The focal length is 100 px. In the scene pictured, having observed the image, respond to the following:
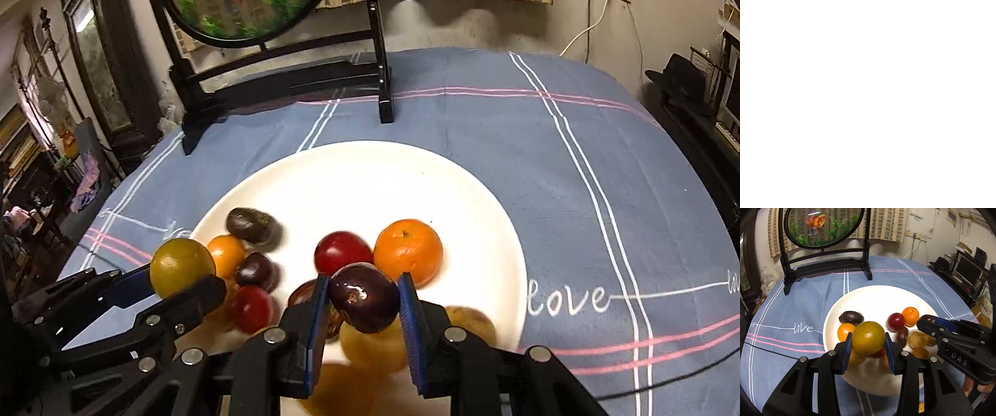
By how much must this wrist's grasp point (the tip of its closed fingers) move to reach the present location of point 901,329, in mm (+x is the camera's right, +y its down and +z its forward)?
(59, -1, 29)

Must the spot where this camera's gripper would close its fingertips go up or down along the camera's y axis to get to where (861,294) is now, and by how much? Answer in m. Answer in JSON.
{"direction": "up", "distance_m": 0.073}

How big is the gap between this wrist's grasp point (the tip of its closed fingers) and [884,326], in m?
0.087

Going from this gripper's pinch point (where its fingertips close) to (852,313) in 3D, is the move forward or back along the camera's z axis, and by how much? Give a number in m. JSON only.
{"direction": "forward", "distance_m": 0.051}

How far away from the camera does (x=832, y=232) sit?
0.831ft

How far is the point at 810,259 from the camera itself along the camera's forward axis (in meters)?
0.812

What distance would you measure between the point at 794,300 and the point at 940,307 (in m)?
0.473

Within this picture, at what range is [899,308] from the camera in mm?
245

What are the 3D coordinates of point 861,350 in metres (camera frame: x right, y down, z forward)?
(-0.006, 0.042, 0.095)

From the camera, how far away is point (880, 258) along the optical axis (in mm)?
508

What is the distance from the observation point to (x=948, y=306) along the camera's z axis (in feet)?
0.881

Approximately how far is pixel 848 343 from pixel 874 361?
0.089 m

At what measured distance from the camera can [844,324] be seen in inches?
6.60

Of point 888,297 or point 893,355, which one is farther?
point 888,297

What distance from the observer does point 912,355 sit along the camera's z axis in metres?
0.069

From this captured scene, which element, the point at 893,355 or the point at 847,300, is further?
the point at 847,300

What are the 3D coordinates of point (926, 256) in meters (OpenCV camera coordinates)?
(0.771, -0.697, 0.989)

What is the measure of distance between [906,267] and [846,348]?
494 millimetres

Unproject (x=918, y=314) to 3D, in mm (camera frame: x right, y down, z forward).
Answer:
(113, 12, 197)

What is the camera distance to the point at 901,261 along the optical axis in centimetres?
49.6

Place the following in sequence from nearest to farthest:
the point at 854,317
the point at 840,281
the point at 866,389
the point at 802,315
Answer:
1. the point at 866,389
2. the point at 854,317
3. the point at 802,315
4. the point at 840,281

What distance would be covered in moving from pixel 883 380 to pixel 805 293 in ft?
1.045

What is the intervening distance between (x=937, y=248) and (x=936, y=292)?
1.169 meters

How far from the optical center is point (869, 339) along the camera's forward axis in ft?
0.308

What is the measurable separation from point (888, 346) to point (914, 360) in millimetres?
32

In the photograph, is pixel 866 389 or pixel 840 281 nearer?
pixel 866 389

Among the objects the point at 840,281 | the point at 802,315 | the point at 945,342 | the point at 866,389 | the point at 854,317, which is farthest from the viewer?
the point at 840,281
